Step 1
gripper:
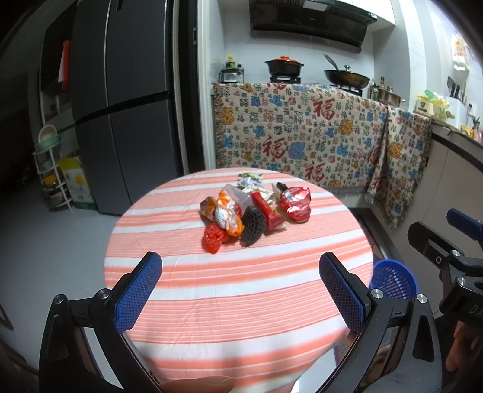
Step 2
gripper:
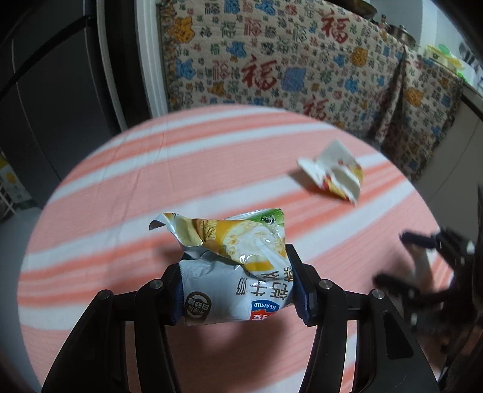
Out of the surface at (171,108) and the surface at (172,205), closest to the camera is the surface at (172,205).
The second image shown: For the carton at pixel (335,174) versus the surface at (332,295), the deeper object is the carton at pixel (335,174).
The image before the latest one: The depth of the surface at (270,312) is 26.2 cm.
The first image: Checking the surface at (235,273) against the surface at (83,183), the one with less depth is the surface at (235,273).
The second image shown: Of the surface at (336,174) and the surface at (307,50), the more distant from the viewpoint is the surface at (307,50).
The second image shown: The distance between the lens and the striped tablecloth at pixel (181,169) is 22.3 cm.
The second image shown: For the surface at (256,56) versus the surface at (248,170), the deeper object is the surface at (256,56).
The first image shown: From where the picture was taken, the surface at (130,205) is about 114.4 cm away.
